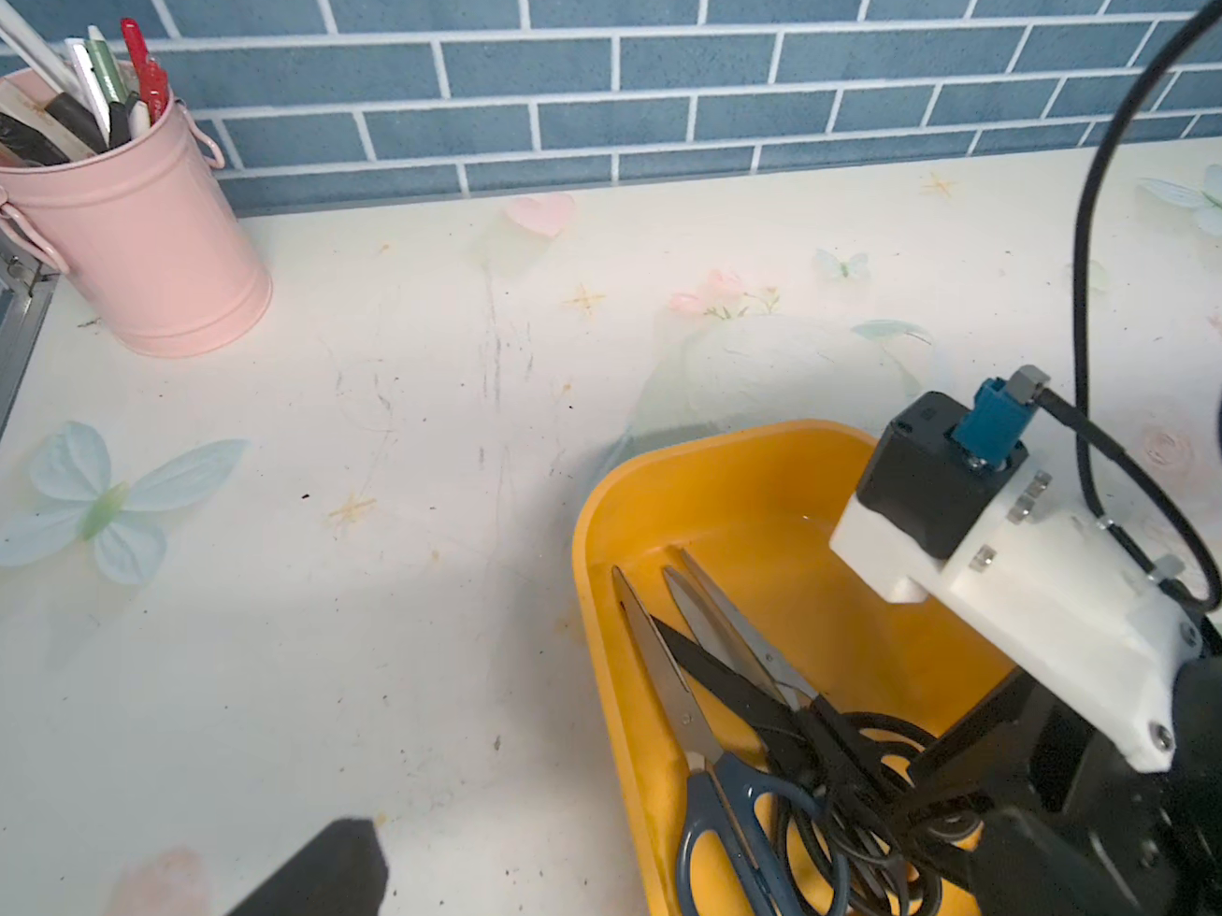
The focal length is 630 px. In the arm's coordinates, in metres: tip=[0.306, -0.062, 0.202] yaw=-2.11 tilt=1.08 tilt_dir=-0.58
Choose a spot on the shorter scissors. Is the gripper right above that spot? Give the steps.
Shorter scissors: at (729, 787)
Where the gripper would land: (639, 882)
Offset right in the picture ≈ 0.038 m
Offset up in the picture ≈ 0.033 m
Picture right, in the arm's axes = (cos(yaw), sin(yaw)) = (cos(-2.11), sin(-2.11)) = (-0.513, -0.858)
Picture up, in the arm's axes = (-sin(yaw), cos(yaw)) = (0.858, -0.513)
Move = offset right × picture right + offset up × picture up = 0.038 × (-0.513, -0.858) + 0.033 × (0.858, -0.513) = (0.009, -0.050) m
New position = tip + move = (0.306, -0.062) + (0.009, -0.050) = (0.315, -0.112) m
Length of the move = √(0.009² + (-0.050)²) = 0.051 m
Lined up (within 0.02 m)? 0.051 ≥ 0.02, so no
